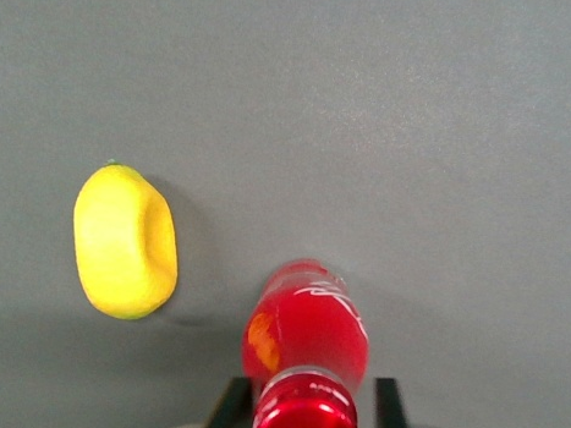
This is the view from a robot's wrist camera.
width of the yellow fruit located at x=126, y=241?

Around 5.3 centimeters, I'd say.

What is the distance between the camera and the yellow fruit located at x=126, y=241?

About 22.9 centimeters from the camera.

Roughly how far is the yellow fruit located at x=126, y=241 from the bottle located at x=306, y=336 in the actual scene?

Best guess: 12.9 centimeters.

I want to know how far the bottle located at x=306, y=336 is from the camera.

Looks like 14.6 centimeters.

